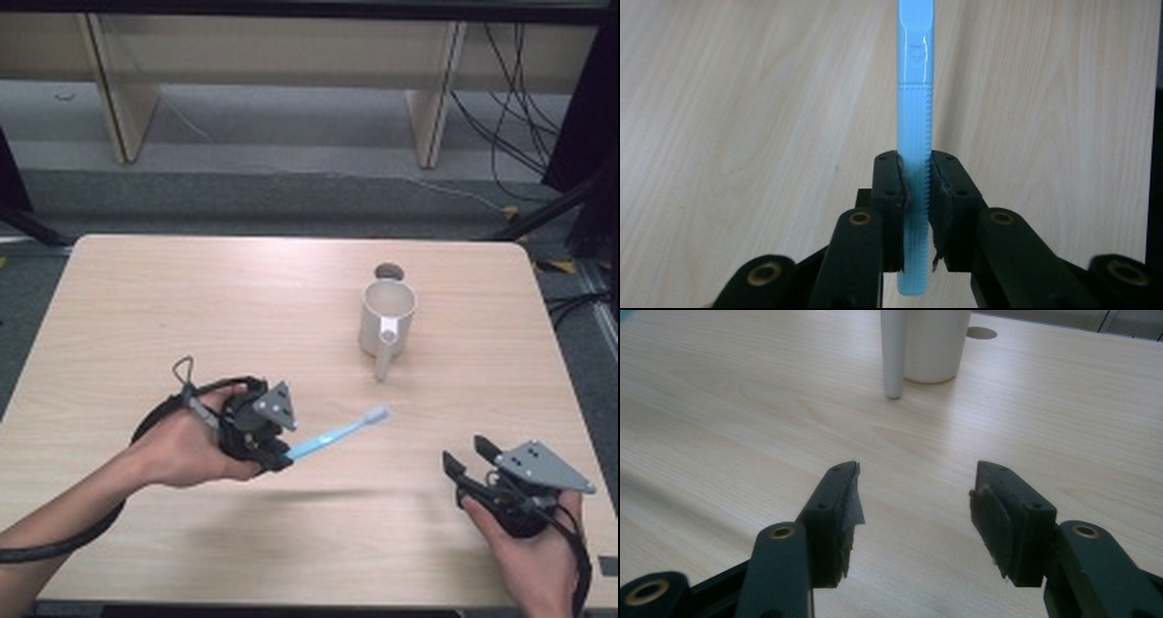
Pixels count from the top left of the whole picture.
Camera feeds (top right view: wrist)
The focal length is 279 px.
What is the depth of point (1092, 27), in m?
0.200
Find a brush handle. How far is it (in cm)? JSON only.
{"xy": [914, 193], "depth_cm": 9.1}
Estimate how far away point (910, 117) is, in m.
0.082
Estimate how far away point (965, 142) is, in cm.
18.1
